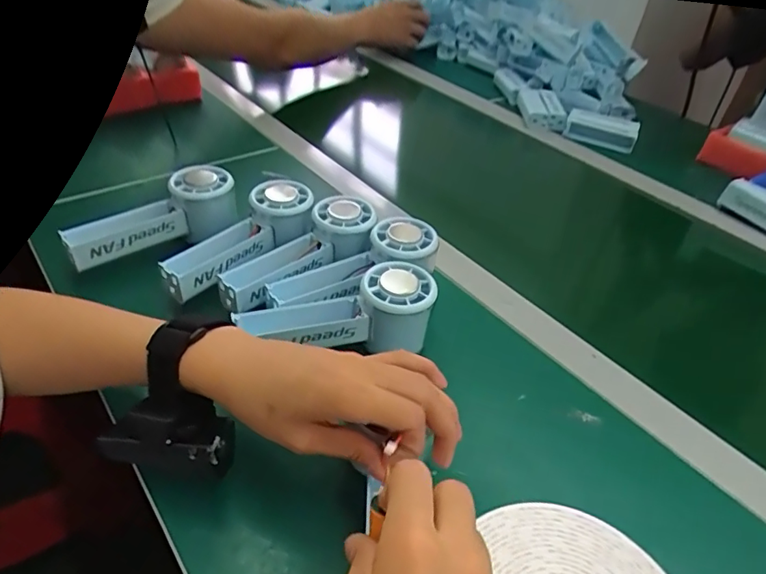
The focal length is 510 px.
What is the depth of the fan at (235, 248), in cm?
44.2
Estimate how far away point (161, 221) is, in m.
0.436
